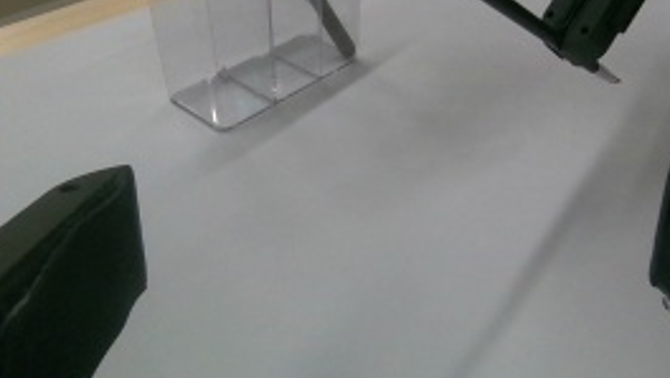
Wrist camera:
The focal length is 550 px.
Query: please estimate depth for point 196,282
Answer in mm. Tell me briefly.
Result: The estimated depth of point 196,282 from the camera is 247 mm.
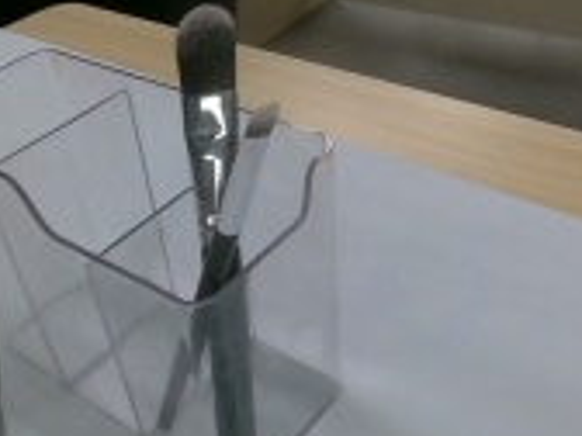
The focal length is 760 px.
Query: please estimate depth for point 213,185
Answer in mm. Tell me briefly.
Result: The estimated depth of point 213,185 from the camera is 221 mm.
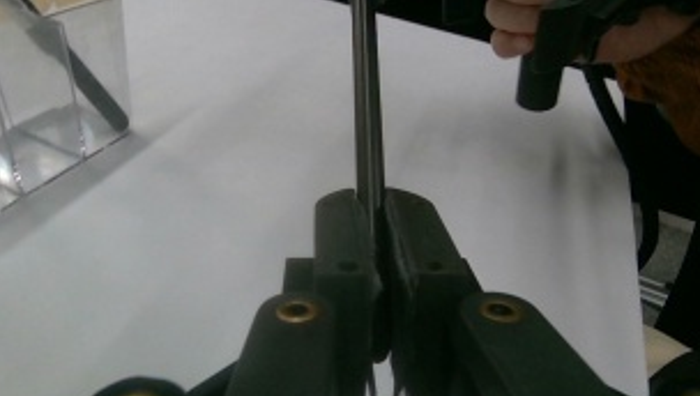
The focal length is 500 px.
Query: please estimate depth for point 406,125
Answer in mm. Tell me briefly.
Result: The estimated depth of point 406,125 from the camera is 375 mm.
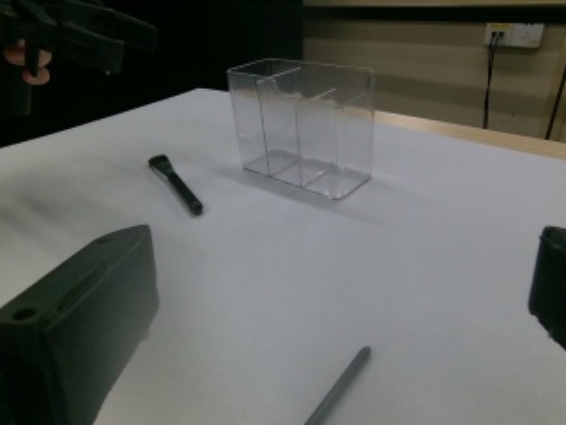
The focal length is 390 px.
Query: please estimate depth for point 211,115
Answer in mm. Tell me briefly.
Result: The estimated depth of point 211,115 from the camera is 569 mm.
